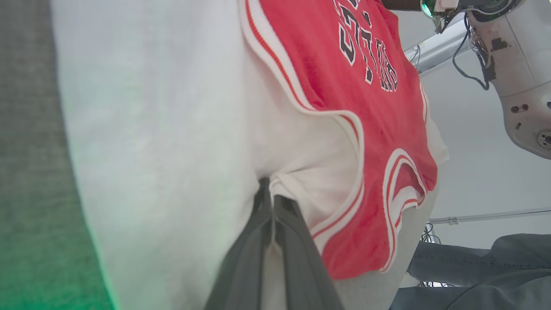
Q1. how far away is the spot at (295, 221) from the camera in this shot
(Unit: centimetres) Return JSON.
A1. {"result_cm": 7.6}

